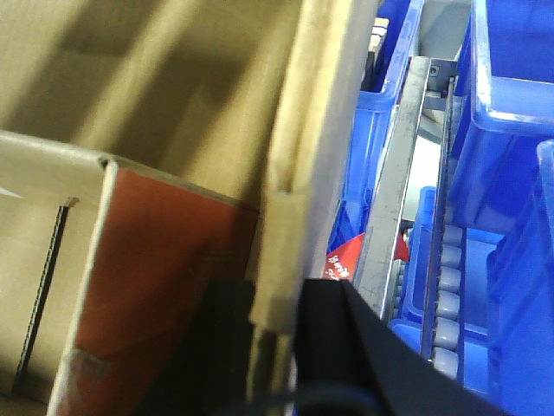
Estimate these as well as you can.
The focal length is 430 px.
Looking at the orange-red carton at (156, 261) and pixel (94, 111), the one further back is pixel (94, 111).
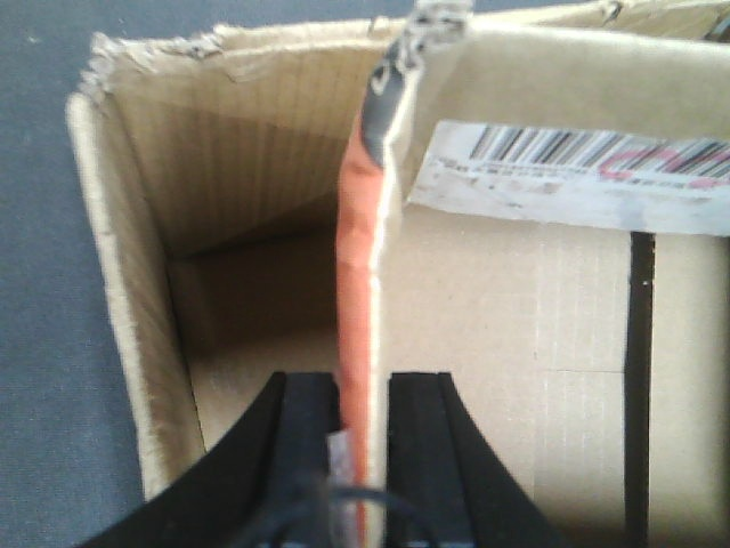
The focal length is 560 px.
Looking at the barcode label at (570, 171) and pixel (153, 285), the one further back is pixel (153, 285).
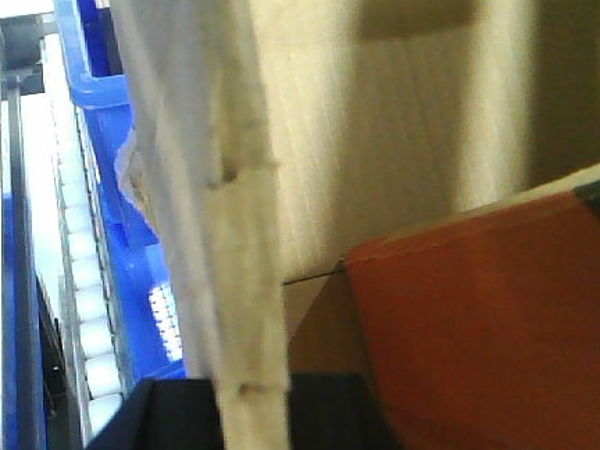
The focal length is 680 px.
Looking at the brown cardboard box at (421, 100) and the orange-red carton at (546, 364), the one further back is the brown cardboard box.
